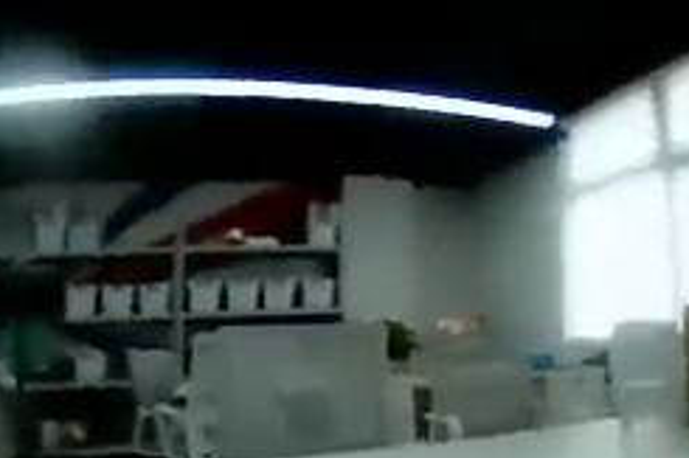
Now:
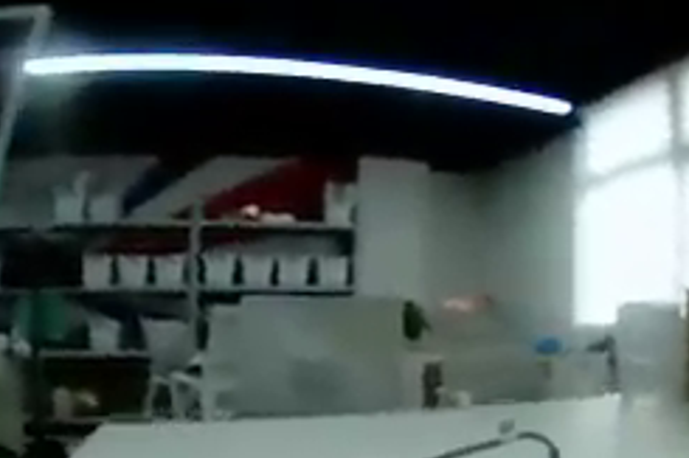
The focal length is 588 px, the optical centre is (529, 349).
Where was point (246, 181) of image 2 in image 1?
[229, 205]
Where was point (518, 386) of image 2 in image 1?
[512, 409]
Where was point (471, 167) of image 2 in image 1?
[456, 183]
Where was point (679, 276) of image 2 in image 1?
[675, 290]
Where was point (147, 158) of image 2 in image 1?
[128, 185]
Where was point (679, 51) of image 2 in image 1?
[662, 57]
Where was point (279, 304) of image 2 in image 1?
[260, 334]
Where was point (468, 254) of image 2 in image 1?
[455, 271]
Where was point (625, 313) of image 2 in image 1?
[621, 331]
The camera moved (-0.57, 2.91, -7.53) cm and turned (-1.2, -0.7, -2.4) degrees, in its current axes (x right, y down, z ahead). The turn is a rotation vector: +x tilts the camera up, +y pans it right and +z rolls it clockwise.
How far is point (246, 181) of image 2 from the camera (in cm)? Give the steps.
In image 1: (229, 205)
Lens distortion: too large to triangulate
Estimated depth ~ 477.8 cm
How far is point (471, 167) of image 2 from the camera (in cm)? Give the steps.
In image 1: (456, 183)
Lens distortion: too large to triangulate
Estimated depth ~ 590.1 cm
